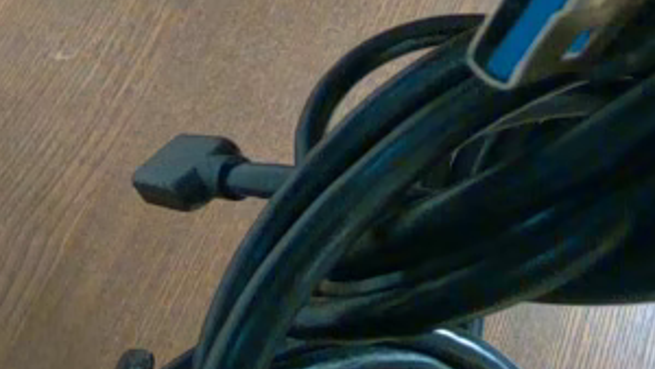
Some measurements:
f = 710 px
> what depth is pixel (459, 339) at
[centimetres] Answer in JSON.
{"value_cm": 11.3}
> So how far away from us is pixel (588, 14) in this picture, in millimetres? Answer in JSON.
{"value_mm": 68}
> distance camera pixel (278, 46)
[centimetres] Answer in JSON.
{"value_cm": 39.0}
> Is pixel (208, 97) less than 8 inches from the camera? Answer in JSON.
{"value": false}
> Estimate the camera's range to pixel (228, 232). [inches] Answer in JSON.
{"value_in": 13.8}
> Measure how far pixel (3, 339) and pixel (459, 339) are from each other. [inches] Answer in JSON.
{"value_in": 10.9}
